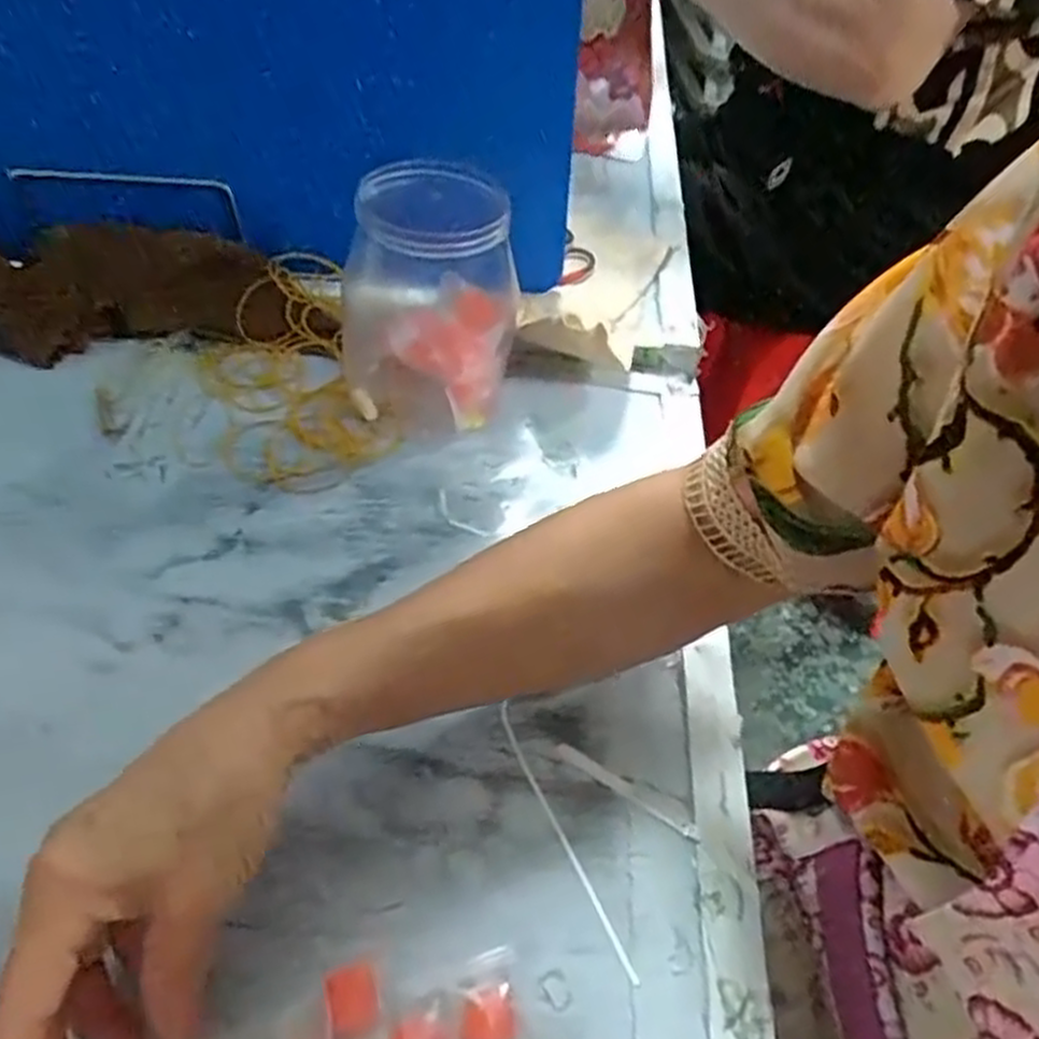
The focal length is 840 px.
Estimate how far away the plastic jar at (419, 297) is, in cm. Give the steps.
Edges: (428, 159), (419, 433)
Actual size ≈ 16.1 cm
Size in pixels = √((428 − 419)² + (433 − 159)²) = 274 px
Distance = focal length × actual size / size in pixels = 840 × 16.1 / 274 = 49.4 cm
